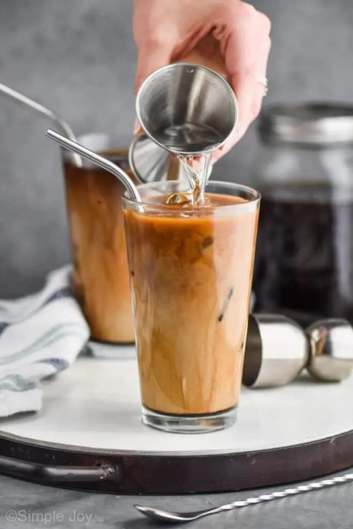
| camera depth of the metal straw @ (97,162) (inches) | 34 |
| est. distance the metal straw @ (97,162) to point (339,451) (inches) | 9 |
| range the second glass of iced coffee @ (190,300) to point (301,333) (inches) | 5 |
